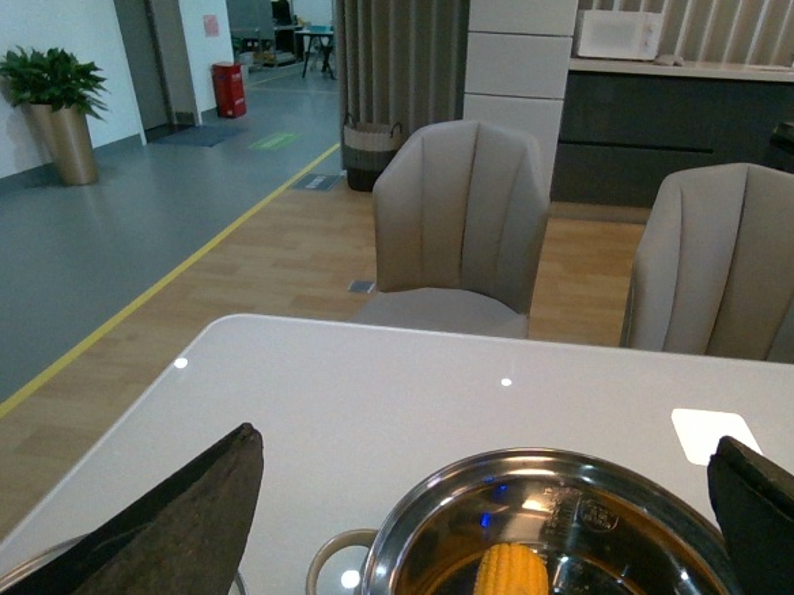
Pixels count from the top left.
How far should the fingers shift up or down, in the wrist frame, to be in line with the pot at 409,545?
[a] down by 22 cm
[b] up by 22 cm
a

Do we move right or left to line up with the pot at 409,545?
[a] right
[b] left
b

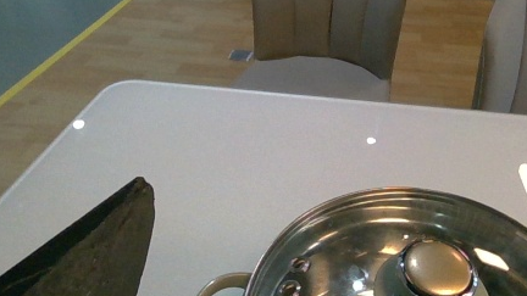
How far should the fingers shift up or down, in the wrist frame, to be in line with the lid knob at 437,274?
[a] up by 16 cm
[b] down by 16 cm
b

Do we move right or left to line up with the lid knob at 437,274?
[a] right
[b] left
a

